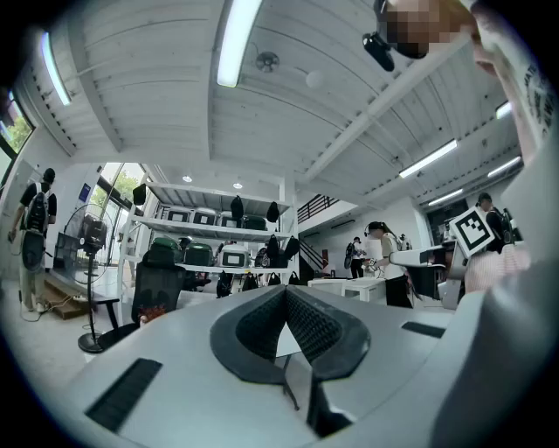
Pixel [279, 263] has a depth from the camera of 64.7 in.
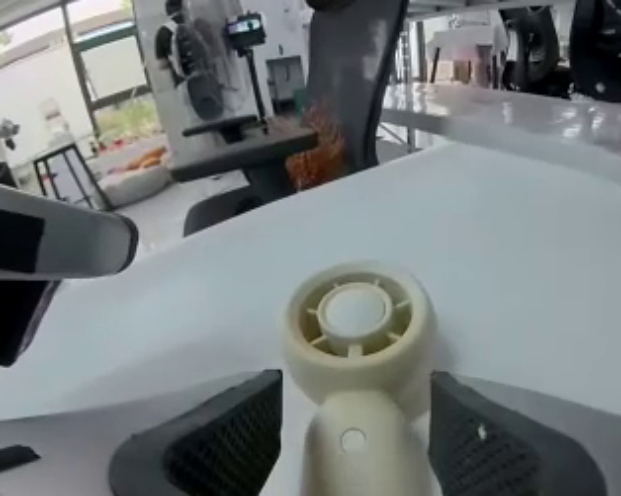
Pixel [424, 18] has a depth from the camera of 43.4 in.
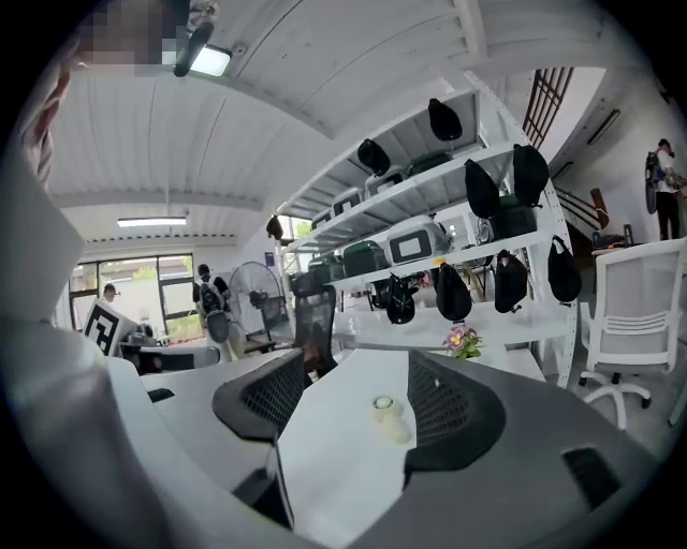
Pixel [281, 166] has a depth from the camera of 82.7 in.
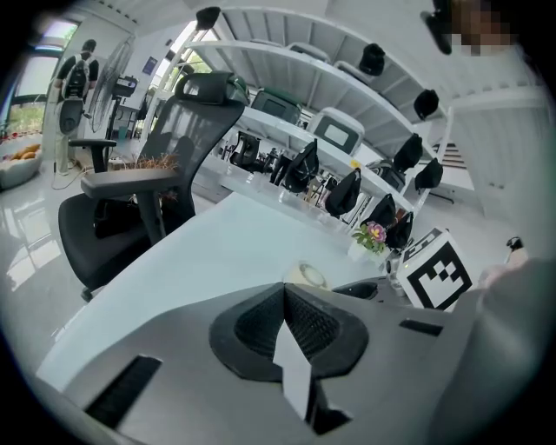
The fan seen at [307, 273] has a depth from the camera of 7.2 in.
